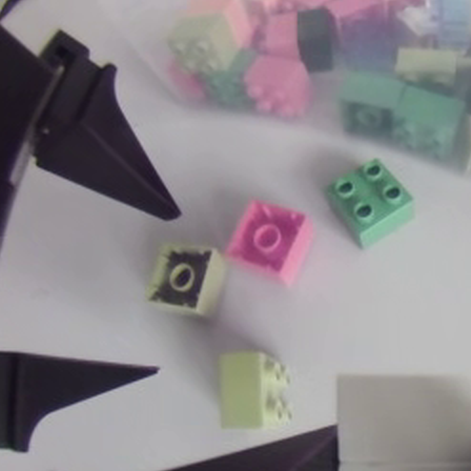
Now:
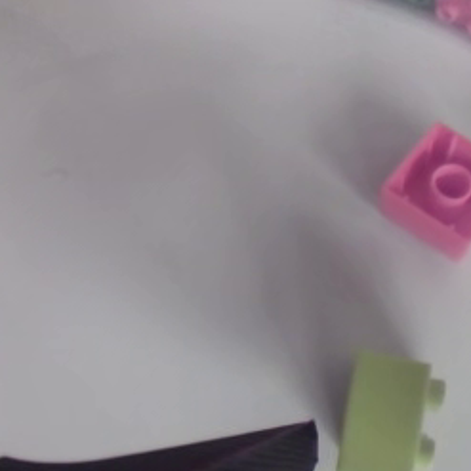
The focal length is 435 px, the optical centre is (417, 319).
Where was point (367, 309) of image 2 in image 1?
[241, 332]
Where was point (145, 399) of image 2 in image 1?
[124, 425]
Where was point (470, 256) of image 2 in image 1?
[300, 279]
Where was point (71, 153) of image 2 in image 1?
[43, 276]
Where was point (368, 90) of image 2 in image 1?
[220, 183]
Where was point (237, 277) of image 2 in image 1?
[163, 332]
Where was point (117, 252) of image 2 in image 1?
[89, 336]
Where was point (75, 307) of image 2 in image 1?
hidden
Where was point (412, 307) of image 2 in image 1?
[268, 323]
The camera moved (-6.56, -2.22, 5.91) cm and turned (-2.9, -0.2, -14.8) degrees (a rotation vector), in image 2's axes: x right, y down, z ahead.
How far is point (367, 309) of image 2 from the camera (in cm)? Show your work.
Match in image 1: (241, 332)
Lens distortion: too large to triangulate
Depth ~ 13.9 cm
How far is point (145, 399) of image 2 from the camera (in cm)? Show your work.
Match in image 1: (124, 425)
Lens distortion: too large to triangulate
Depth ~ 12.7 cm
